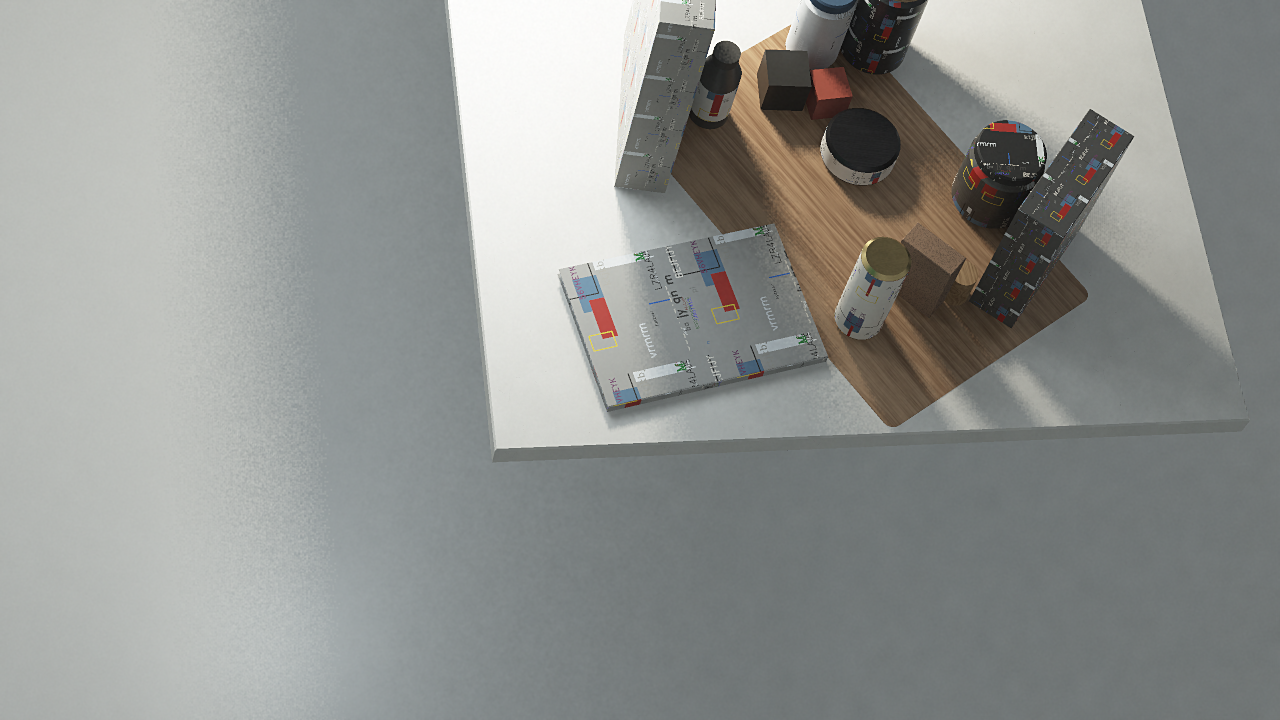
Distance from the box @ (659, 86) to pixel (250, 314)? In m, please. -> Roughly 1.07m in a straight line.
Give me the depth of pixel (987, 125). In m, please. -> It's roughly 2.77m from the lens.
Given 2m, is the box @ (659, 86) nearer the camera than that? Yes or no? -> no
